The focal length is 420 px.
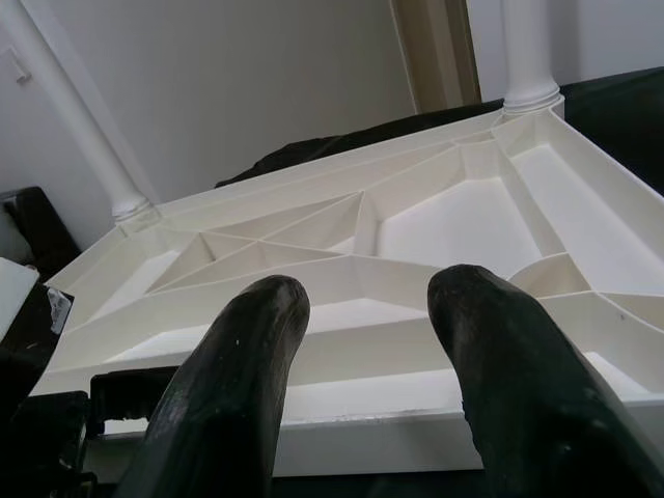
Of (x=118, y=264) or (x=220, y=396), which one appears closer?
(x=220, y=396)

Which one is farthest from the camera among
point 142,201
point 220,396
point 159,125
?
point 159,125

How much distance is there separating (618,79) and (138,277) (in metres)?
0.545

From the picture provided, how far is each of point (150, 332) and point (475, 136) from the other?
29.5cm

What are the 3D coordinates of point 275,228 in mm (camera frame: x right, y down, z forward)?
(-52, -13, 381)

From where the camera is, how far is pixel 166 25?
87.1 cm

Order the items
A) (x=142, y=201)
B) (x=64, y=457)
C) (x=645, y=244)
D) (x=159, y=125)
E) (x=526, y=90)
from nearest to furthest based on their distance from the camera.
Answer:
(x=64, y=457) < (x=645, y=244) < (x=526, y=90) < (x=142, y=201) < (x=159, y=125)

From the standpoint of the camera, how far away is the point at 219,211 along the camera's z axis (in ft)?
1.437

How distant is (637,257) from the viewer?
186 mm

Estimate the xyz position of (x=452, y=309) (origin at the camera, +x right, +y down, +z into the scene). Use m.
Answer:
(0.025, 0.014, 0.087)

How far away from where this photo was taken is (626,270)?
0.593 ft

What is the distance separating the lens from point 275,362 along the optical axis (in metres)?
0.072

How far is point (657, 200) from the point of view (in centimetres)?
18.5

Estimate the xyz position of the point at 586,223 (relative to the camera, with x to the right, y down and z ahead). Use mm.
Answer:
(136, -10, 222)

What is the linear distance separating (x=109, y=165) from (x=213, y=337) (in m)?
0.485

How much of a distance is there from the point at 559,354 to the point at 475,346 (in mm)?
15

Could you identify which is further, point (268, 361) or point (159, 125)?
point (159, 125)

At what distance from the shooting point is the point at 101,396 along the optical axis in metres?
0.156

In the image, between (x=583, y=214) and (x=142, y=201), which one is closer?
(x=583, y=214)

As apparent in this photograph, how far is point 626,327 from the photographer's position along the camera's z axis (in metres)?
0.139

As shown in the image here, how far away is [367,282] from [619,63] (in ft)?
1.267

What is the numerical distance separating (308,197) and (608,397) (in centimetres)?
34.4

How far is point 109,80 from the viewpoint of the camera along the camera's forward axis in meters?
0.834
